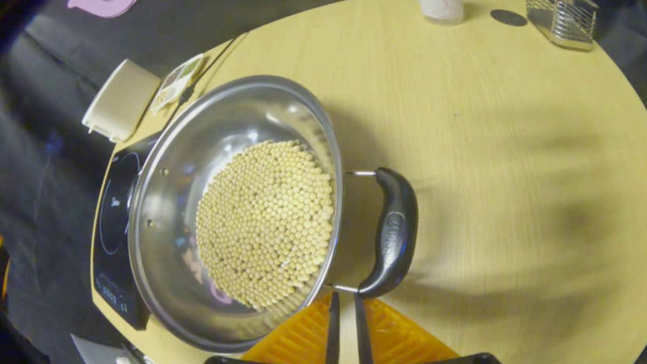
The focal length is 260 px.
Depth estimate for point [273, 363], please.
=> About 6.9 centimeters.
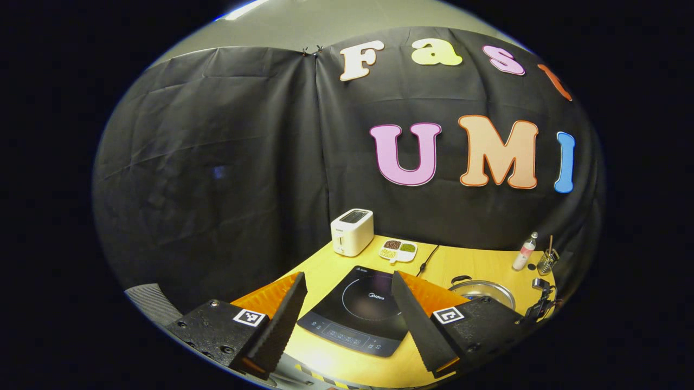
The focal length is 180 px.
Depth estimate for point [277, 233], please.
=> About 73.6 centimeters.
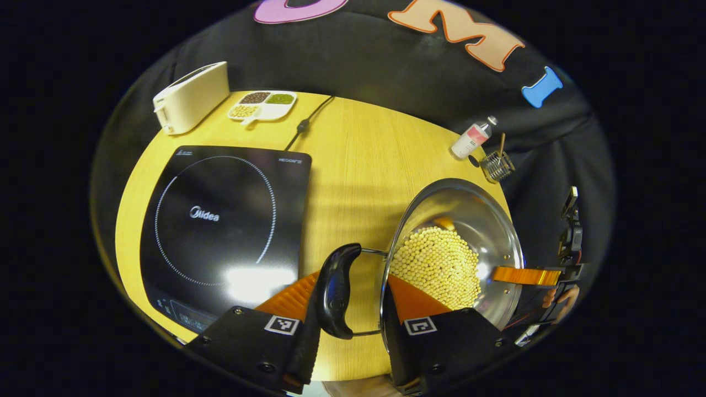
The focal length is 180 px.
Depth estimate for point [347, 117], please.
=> About 39.7 centimeters.
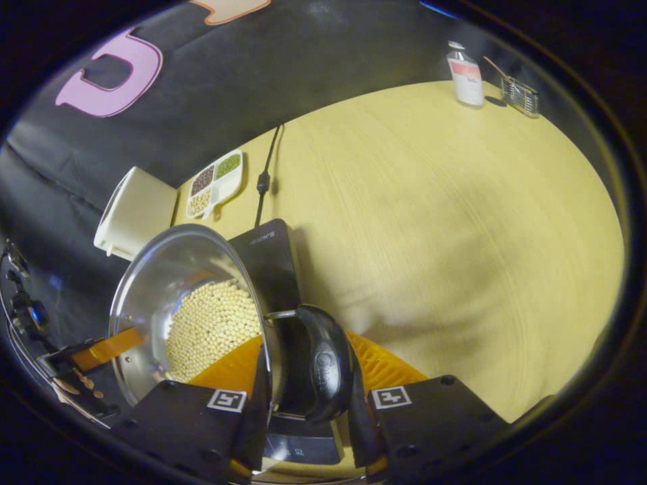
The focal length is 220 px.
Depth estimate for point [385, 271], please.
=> About 22.7 centimeters.
